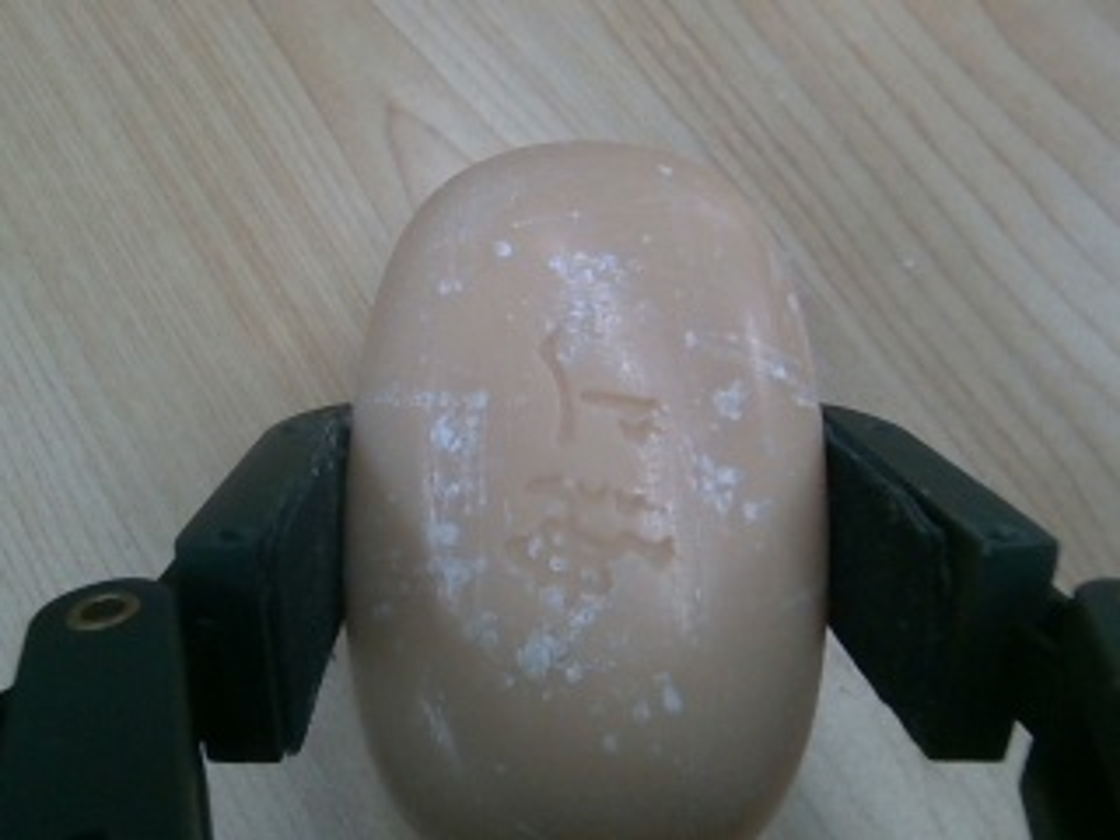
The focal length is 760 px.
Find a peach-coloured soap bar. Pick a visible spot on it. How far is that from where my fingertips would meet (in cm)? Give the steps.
Where the fingertips would meet: pixel (576, 463), depth ≈ 11.2 cm
Peach-coloured soap bar: pixel (586, 537), depth ≈ 6.9 cm
Ahead = object depth − fingertip depth = 6.9 − 11.2 = -4.3 cm
Right of the fingertips ≈ -0.3 cm
Down from the fingertips ≈ 0.4 cm
Straight-line distance = √(ahead² + right² + down²) = √((-4.3)² + (-0.3)² + 0.4²) = 4.3 cm
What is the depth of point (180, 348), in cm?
13.6
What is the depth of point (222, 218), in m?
0.142
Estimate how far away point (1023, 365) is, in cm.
13.3
